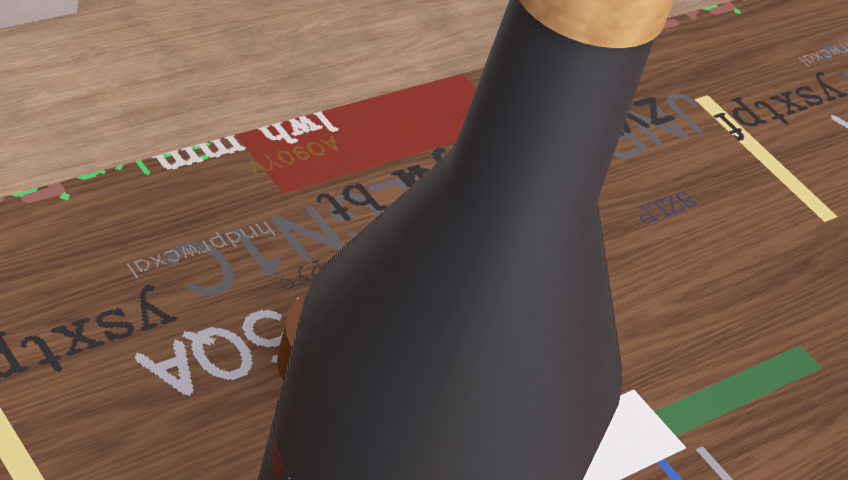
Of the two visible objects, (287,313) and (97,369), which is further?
(287,313)

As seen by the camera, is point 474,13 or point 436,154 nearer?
point 436,154

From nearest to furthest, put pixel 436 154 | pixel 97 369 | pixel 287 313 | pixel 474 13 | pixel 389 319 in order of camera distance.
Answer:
pixel 389 319
pixel 97 369
pixel 287 313
pixel 436 154
pixel 474 13

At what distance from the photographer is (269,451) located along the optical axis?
0.39m

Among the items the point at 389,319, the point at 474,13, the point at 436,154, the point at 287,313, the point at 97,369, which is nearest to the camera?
the point at 389,319

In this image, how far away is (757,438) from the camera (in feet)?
2.08

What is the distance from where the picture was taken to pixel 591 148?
314 mm

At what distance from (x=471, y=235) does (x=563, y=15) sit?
2.19 inches

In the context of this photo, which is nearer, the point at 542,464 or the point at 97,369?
the point at 542,464

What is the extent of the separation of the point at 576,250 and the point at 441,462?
0.177 ft

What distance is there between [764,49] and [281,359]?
0.36 metres

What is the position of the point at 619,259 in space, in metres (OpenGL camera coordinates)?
(0.083, -0.008, -0.690)

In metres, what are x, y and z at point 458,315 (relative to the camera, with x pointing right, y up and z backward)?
(0.007, -0.016, -0.333)

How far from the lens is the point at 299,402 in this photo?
365mm

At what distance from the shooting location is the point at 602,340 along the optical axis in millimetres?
351

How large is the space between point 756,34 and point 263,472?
51.7 centimetres

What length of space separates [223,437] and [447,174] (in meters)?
0.26

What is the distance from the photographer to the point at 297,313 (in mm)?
598

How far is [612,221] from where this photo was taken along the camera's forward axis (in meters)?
0.71

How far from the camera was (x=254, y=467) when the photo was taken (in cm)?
56.7

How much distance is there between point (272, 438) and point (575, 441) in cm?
7.9

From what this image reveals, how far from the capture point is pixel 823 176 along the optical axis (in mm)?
766

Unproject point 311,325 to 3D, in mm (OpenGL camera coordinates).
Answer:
(-25, -19, -360)
